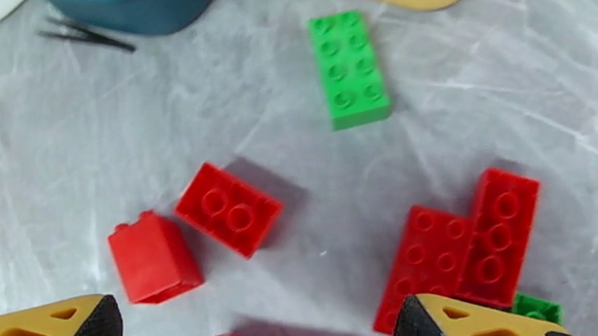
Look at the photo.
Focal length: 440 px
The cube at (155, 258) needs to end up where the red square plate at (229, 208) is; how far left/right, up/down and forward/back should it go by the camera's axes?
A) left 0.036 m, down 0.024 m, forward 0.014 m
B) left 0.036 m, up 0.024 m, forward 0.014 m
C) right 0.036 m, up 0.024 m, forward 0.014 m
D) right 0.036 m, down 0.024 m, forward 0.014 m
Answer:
C
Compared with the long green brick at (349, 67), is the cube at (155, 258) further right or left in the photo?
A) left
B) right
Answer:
A
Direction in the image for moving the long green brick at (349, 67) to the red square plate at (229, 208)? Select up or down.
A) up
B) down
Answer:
B
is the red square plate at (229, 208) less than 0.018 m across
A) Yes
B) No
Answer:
B
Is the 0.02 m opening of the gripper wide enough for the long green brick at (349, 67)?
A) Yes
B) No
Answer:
B
